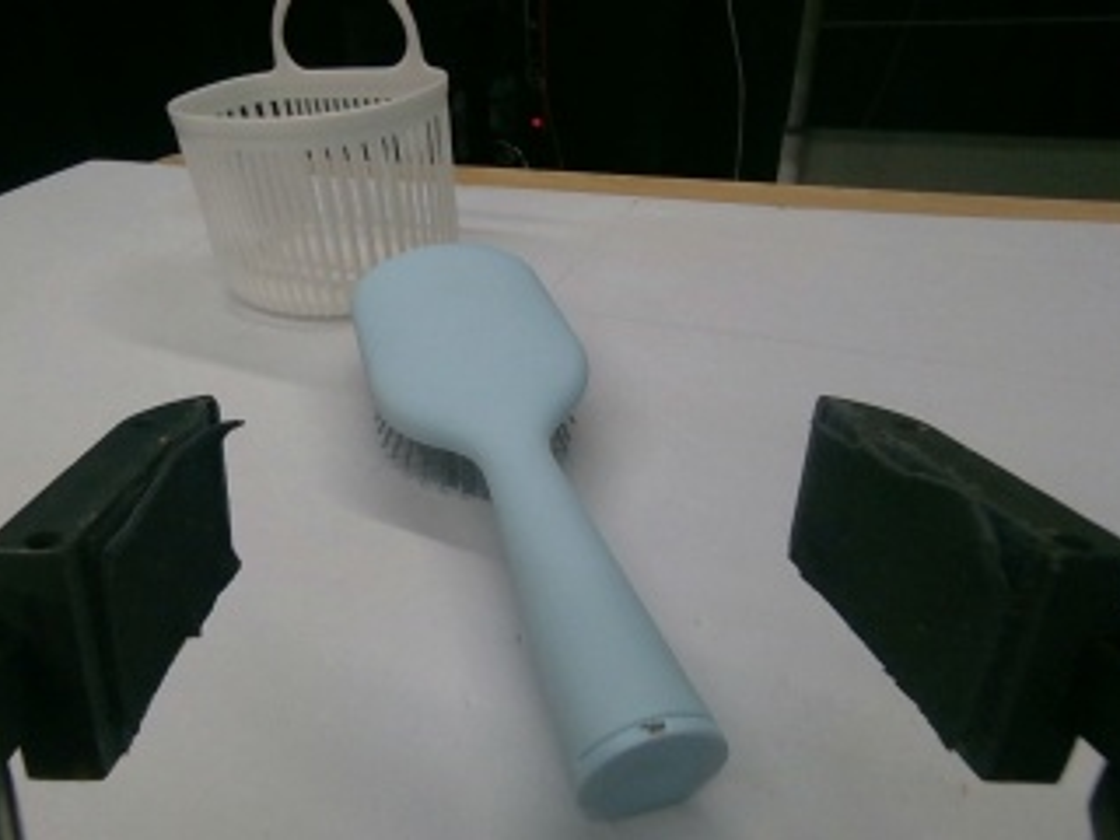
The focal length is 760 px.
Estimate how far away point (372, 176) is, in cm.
31.9
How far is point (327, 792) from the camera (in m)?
0.17
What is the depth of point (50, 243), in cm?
50.0
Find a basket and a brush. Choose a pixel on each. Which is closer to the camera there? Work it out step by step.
Basket: pixel (313, 173), depth ≈ 31.0 cm
Brush: pixel (470, 351), depth ≈ 24.4 cm
Comparison: 24.4 < 31.0
Answer: brush
